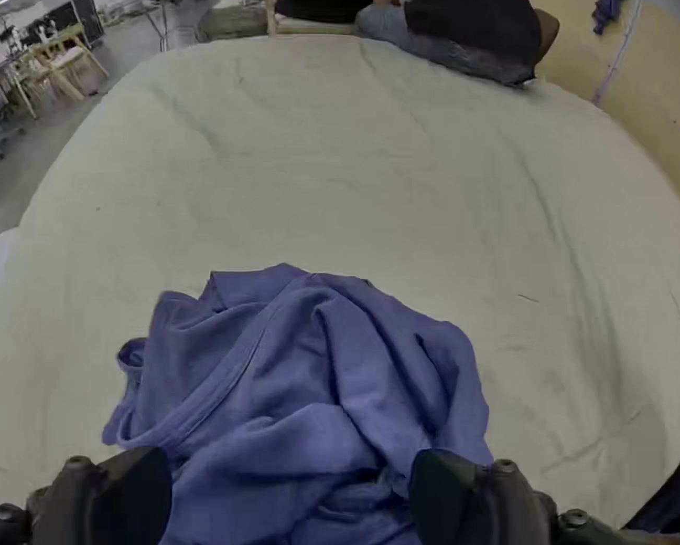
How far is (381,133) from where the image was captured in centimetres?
36.8

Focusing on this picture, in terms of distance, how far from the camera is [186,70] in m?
0.49

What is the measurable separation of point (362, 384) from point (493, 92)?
0.73 m

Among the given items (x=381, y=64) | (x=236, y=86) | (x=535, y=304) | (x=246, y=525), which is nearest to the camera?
(x=246, y=525)

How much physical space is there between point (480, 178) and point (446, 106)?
19.5 centimetres

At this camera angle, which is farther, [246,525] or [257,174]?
[257,174]

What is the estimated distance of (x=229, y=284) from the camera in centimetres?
19.4

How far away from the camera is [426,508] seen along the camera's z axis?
0.07 m

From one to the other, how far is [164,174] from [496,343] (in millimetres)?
375

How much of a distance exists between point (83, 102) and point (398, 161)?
9.230ft

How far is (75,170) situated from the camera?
0.29 m

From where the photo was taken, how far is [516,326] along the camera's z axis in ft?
0.78

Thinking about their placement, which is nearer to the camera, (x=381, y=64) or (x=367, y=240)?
(x=367, y=240)

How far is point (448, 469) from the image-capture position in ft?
0.25

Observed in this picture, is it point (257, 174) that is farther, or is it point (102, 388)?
point (257, 174)

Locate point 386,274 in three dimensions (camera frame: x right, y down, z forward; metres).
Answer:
(0.039, 0.001, 0.247)

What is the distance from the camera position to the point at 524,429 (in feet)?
0.61

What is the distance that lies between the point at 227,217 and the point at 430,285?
0.624 ft

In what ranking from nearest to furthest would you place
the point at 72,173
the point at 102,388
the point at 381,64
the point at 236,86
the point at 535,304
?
1. the point at 102,388
2. the point at 535,304
3. the point at 72,173
4. the point at 236,86
5. the point at 381,64

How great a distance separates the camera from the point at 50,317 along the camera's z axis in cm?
18.1

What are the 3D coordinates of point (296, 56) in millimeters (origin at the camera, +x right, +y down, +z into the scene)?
(-72, -463, 533)

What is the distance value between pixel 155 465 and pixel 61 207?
368mm

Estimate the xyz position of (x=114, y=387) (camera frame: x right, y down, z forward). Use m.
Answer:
(-0.161, 0.079, 0.160)
